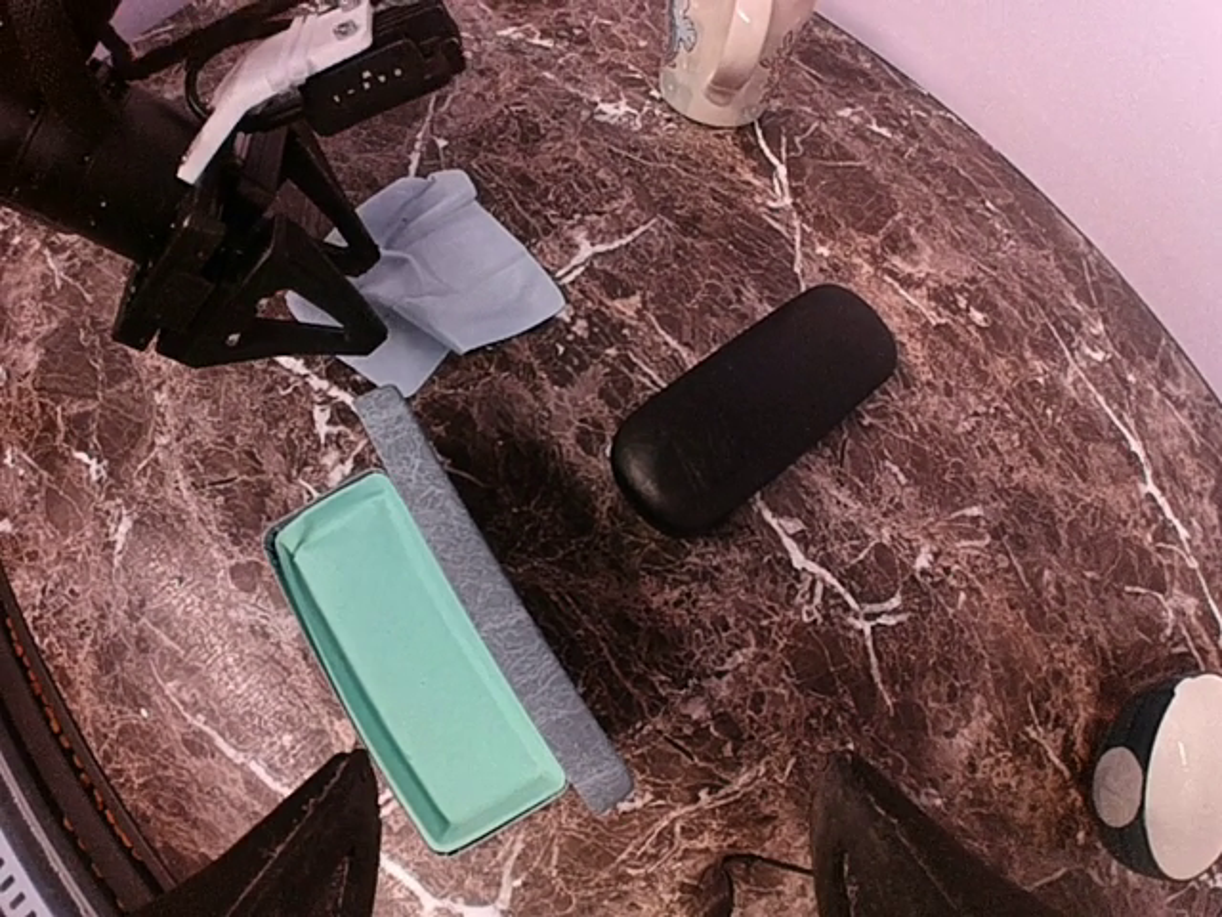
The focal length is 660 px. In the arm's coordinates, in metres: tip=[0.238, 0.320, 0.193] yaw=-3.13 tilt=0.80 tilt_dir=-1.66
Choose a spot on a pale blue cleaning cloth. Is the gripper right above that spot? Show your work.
Pale blue cleaning cloth: pixel (455, 285)
Where the gripper would land: (563, 743)
Offset right in the image ≈ -0.054 m
Offset up in the image ≈ 0.214 m
Image right, in the arm's axes = (cos(yaw), sin(yaw)) = (cos(-3.13), sin(-3.13)) = (-1.000, -0.012)
Image up, in the arm's axes = (-sin(yaw), cos(yaw)) = (0.012, -1.000)
Move = offset right × image right + offset up × image up = -0.054 × (-1.000, -0.012) + 0.214 × (0.012, -1.000) = (0.057, -0.213) m
New position = tip + move = (0.238, 0.320) + (0.057, -0.213) = (0.295, 0.107) m
Distance to move = √(0.057² + (-0.213)²) = 0.220 m
Lined up (within 0.02 m)? 0.220 ≥ 0.02, so no
